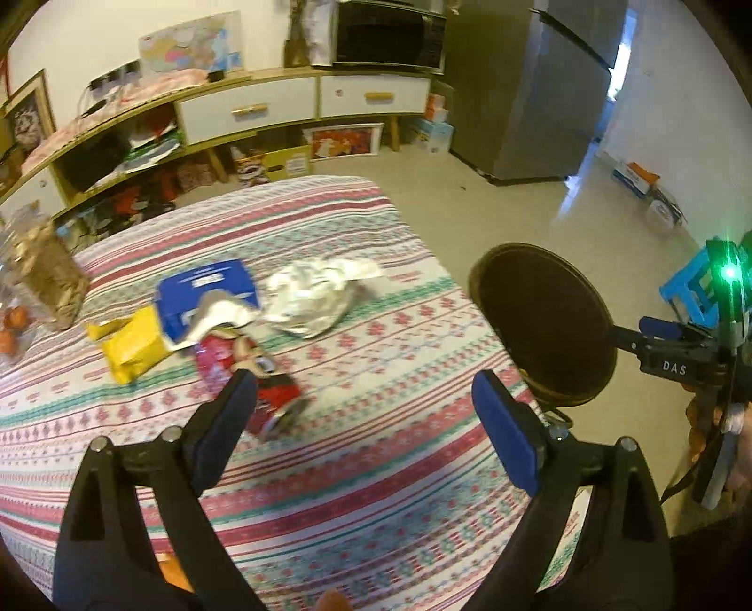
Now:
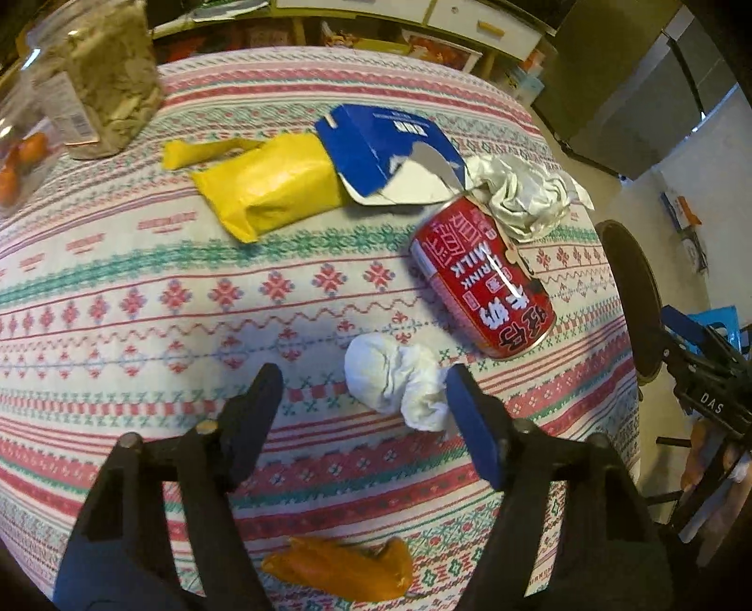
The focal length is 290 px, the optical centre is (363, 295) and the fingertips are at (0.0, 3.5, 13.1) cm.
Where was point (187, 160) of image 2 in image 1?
[100, 334]
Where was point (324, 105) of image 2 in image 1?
[172, 272]
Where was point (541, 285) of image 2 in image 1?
[291, 381]
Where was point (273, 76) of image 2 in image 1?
[148, 252]
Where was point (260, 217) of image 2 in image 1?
[133, 367]
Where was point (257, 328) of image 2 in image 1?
[138, 431]
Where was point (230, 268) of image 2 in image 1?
[125, 398]
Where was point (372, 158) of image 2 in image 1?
[173, 319]
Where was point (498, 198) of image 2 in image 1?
[278, 309]
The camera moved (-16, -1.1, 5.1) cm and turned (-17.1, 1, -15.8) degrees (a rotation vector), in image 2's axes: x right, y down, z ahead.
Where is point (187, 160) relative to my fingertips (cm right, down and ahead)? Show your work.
In image 1: (100, 334)
Lens distortion: too large to triangulate
Depth ≈ 14.3 cm
Right of the camera ≈ -11.0 cm
Down from the camera ≈ -8.5 cm
From the fingertips = (right, down, depth) - fingertips = (-11.0, -8.5, 14.3) - (0.0, 3.5, 13.1) = (-11.0, -12.0, 1.2) cm
Between the fingers? no
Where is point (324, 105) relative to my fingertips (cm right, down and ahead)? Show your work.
In image 1: (172, 272)
Lens distortion: too large to triangulate
Depth ≈ 19.5 cm
Right of the camera ≈ -3.1 cm
Down from the camera ≈ -15.3 cm
From the fingertips = (right, down, depth) - fingertips = (-3.1, -15.3, 19.5) - (0.0, 3.5, 13.1) = (-3.1, -18.8, 6.4) cm
Between the fingers? no
